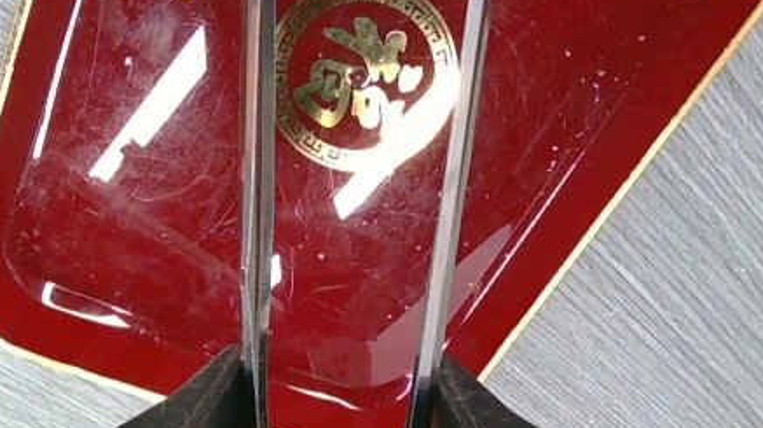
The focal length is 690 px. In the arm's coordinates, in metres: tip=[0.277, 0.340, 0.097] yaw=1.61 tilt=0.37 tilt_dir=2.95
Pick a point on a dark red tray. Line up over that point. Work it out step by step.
Dark red tray: at (95, 257)
Where the gripper would land: (322, 218)
Offset right in the picture ~ -0.072 m
Offset up in the picture ~ -0.011 m
Picture right, in the arm's axes = (cos(yaw), sin(yaw)) = (cos(1.61), sin(1.61)) = (-0.039, 0.999)
Picture up, in the arm's axes = (-sin(yaw), cos(yaw)) = (-0.999, -0.039)
Move = offset right * picture right + offset up * picture up = -0.072 * (-0.039, 0.999) + (-0.011) * (-0.999, -0.039) = (0.014, -0.071) m
Goal = tip + move = (0.277, 0.340) + (0.014, -0.071) = (0.291, 0.269) m
Length of the move = sqrt(0.014**2 + (-0.071)**2) = 0.072 m
Already lined up (within 0.02 m)? 0.072 >= 0.02, so no
